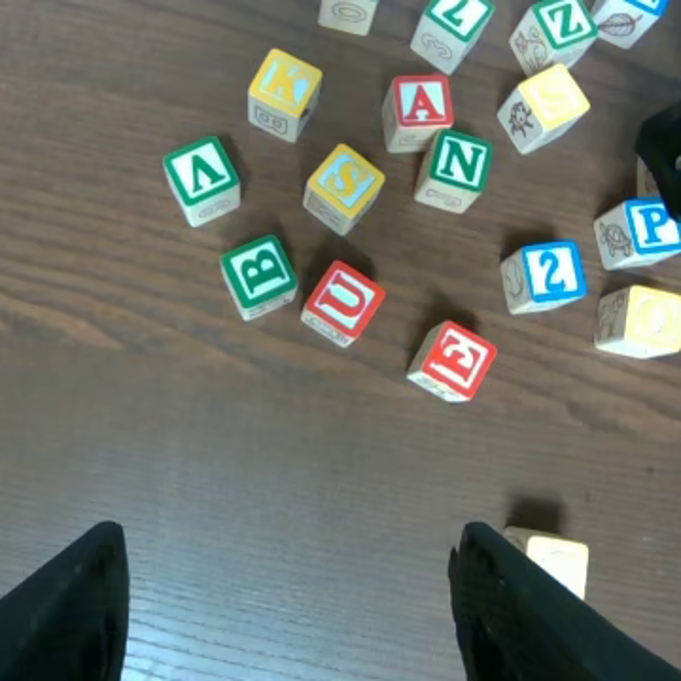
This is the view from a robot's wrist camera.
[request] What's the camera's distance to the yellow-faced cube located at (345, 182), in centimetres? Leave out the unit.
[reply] 31.1
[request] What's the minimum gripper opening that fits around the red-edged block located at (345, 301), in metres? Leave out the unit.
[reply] 0.030
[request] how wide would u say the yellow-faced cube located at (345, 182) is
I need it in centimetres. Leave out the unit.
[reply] 3.3
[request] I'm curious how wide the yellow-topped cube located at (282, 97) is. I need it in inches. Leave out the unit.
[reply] 1.3
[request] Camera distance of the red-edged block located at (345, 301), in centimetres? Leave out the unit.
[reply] 30.1
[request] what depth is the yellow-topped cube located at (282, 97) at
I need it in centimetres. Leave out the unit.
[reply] 31.6
